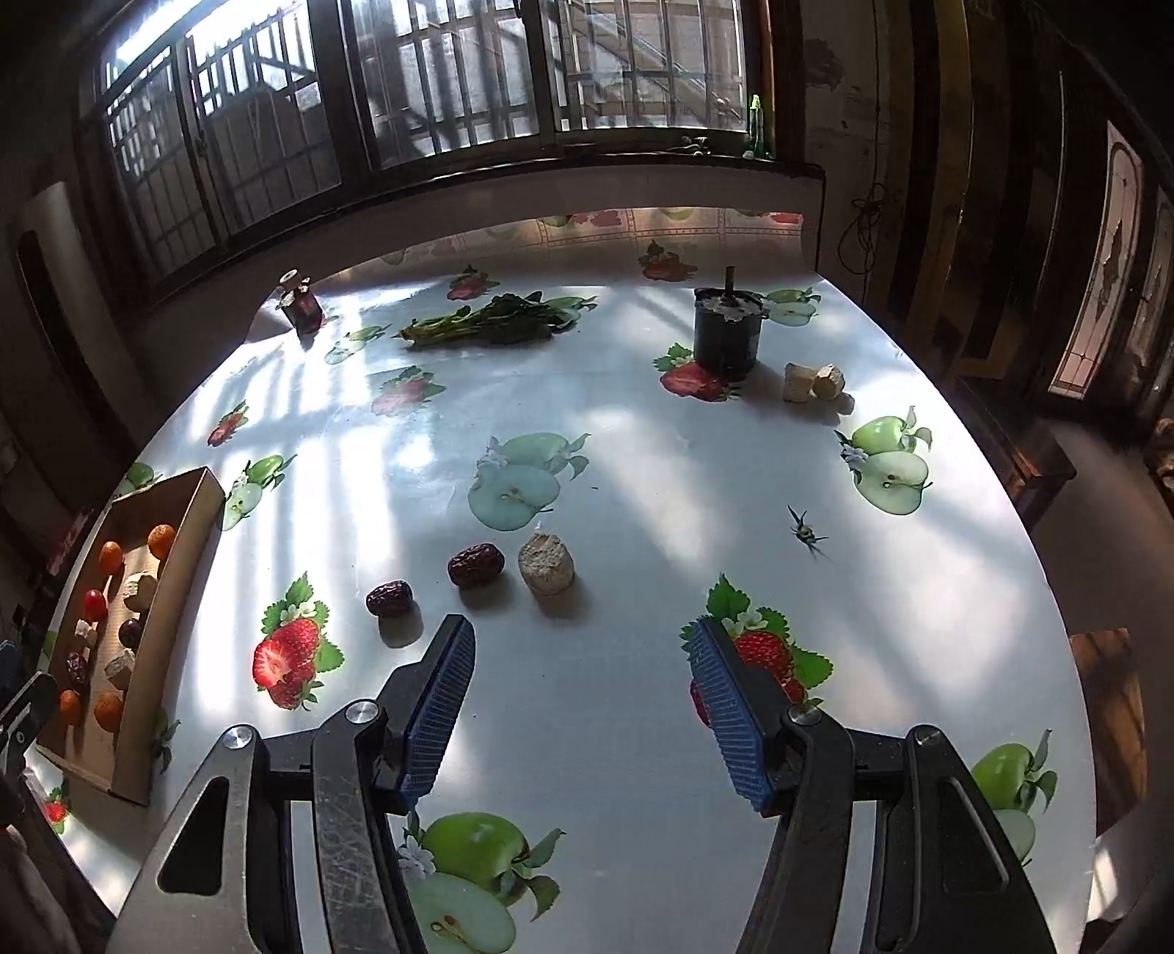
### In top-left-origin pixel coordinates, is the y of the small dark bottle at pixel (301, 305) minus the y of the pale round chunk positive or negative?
negative

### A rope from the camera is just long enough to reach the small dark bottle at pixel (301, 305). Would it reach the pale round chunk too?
yes

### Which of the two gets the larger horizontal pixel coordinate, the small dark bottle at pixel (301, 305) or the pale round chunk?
the pale round chunk

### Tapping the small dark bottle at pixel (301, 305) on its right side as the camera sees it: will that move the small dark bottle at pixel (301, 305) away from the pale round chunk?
yes

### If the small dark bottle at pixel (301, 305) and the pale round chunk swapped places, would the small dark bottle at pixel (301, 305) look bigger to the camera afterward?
yes

